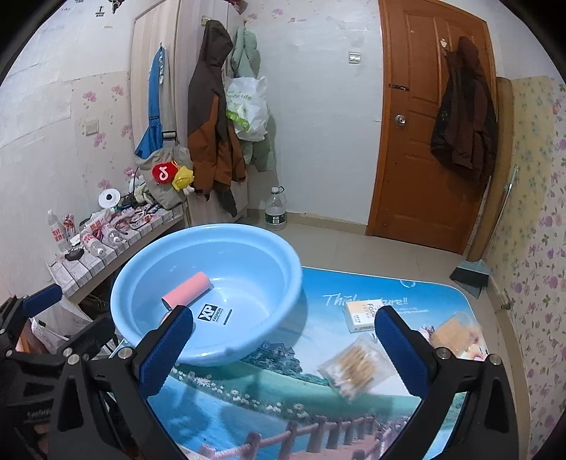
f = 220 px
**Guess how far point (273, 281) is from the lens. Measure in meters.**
Maybe 0.316 m.

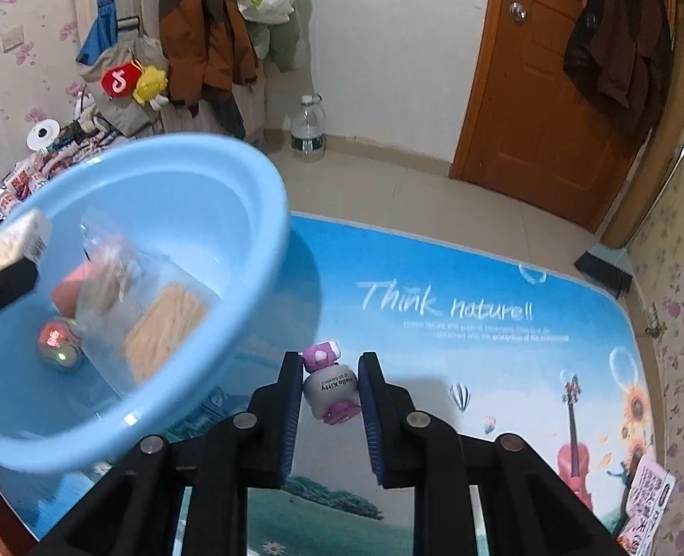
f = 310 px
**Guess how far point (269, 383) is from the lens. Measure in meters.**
Maybe 0.187 m.

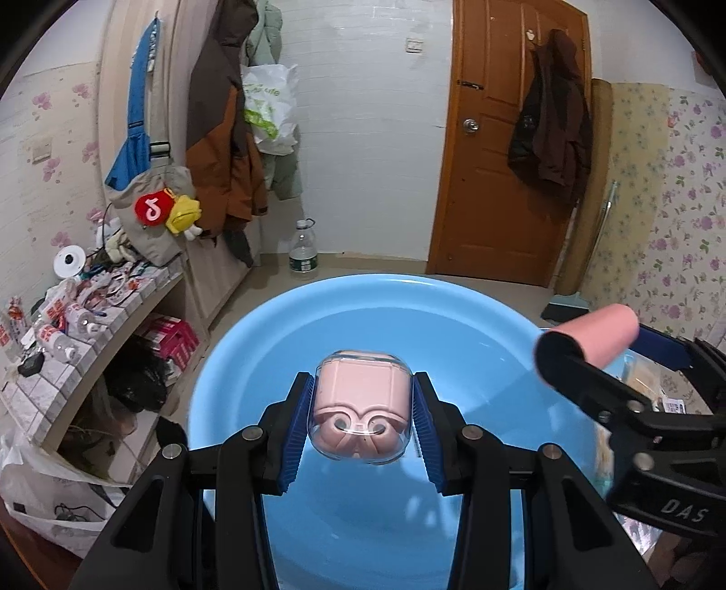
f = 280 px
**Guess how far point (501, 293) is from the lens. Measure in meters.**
Maybe 1.529 m.

